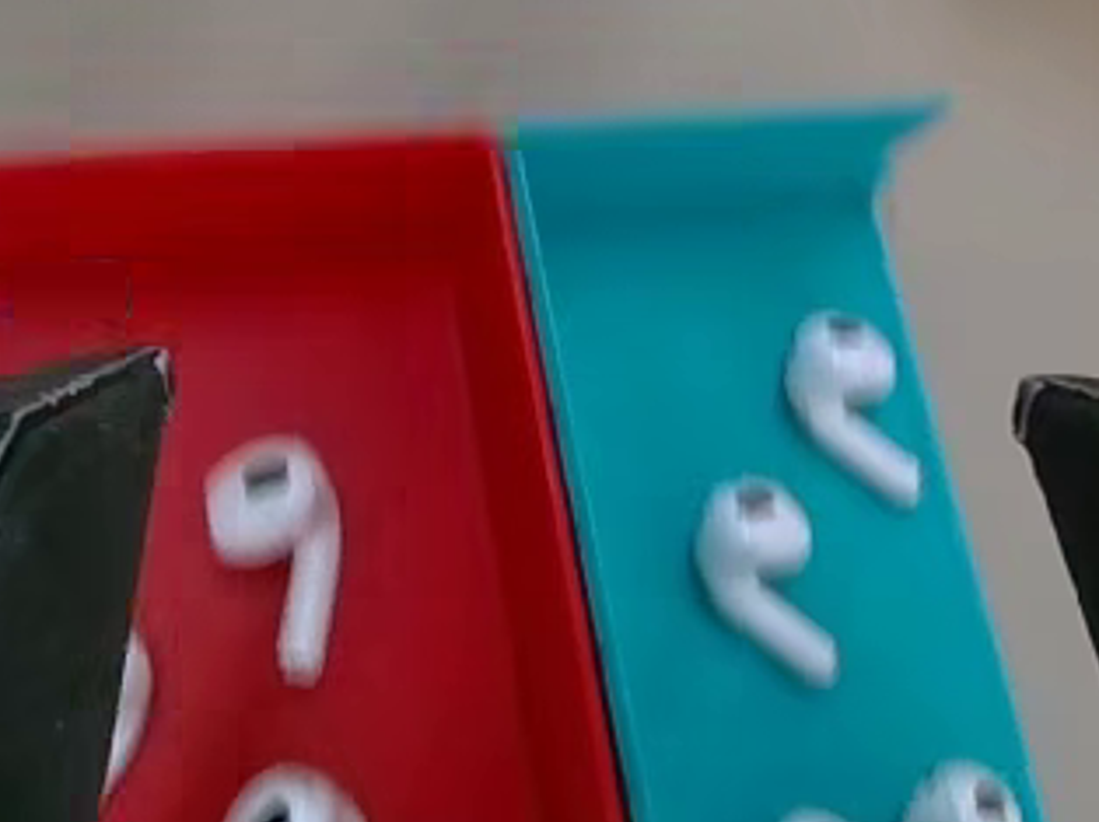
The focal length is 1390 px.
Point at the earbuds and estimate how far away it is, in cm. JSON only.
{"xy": [792, 529], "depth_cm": 20.9}
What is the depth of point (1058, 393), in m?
0.099
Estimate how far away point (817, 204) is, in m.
0.239
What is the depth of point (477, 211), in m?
0.203
